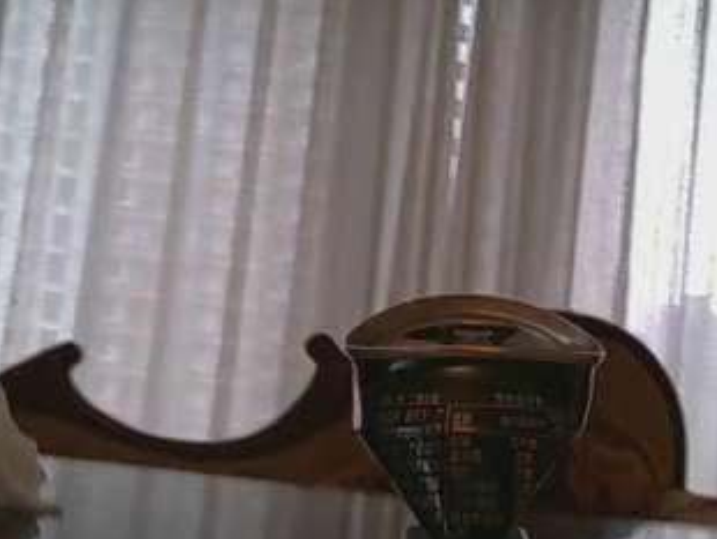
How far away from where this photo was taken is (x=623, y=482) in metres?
1.601

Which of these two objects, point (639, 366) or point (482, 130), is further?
point (482, 130)

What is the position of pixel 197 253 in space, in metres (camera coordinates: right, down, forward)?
(-0.445, -0.044, 2.589)

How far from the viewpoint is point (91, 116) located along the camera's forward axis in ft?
8.699

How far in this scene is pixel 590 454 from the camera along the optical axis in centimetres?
161.2

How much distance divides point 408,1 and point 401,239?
2.275ft

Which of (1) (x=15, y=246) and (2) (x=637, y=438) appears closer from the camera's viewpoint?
(2) (x=637, y=438)

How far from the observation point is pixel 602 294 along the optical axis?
254.8 centimetres

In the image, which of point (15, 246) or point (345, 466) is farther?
point (15, 246)

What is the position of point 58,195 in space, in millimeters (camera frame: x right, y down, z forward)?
(-838, -206, 2627)

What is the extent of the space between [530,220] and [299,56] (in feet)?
2.660

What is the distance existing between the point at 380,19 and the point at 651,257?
40.75 inches

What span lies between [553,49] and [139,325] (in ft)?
4.669

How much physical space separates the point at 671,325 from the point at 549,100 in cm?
73.6

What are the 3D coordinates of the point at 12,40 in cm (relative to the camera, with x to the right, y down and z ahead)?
(-98.0, -65.1, 269.1)

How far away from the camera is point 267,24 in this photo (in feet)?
8.746

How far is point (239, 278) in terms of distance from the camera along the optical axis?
8.445 ft

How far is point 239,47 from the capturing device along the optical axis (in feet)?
8.728

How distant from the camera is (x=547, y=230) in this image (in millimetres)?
2584

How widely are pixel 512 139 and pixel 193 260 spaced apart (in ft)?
3.185

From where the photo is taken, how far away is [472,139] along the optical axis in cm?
262.0
